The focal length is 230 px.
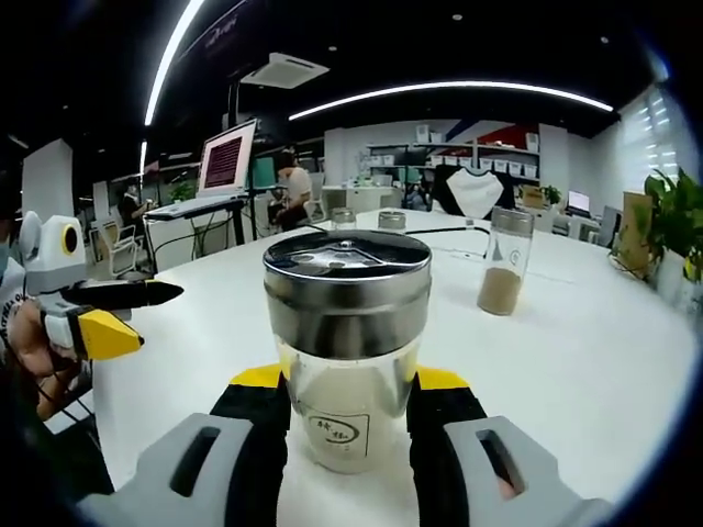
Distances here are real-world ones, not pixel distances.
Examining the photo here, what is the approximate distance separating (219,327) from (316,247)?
0.698 ft

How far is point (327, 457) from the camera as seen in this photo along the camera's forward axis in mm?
82

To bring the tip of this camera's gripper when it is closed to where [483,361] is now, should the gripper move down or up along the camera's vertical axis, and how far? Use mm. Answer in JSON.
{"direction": "down", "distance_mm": 32}

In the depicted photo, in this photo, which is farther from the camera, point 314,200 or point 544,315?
point 314,200

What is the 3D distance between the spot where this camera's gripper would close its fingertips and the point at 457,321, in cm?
14.8

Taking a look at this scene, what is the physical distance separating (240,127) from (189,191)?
2286 mm

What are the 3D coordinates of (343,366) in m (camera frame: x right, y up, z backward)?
(-0.002, -0.028, -0.059)

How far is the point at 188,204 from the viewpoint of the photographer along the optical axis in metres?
0.547

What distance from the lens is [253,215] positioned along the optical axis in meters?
1.718

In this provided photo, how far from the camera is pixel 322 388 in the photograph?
63 mm

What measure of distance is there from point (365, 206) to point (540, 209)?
8.019ft

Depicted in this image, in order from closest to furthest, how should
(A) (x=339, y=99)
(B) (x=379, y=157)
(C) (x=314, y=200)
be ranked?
1. (C) (x=314, y=200)
2. (A) (x=339, y=99)
3. (B) (x=379, y=157)

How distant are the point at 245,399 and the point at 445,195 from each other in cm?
122.5

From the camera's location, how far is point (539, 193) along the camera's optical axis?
189.6cm

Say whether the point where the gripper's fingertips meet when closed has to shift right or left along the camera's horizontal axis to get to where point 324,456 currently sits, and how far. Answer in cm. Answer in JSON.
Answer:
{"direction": "left", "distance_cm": 2.4}

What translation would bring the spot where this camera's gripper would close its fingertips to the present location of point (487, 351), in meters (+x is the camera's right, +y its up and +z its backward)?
(0.117, -0.028, -0.050)

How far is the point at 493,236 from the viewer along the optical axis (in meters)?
0.221

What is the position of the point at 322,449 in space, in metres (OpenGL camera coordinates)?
(-0.013, -0.086, -0.080)

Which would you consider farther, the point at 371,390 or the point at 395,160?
the point at 395,160

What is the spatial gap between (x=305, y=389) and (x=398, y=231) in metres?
0.315

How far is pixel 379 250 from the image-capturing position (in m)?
0.073

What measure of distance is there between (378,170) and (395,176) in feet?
1.683

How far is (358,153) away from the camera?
5.431 m

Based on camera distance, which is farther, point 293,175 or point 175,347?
point 293,175

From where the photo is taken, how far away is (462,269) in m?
0.366

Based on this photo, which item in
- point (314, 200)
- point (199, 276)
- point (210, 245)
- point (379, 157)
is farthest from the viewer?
point (379, 157)

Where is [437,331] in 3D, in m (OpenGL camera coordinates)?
(0.090, -0.069, -0.216)
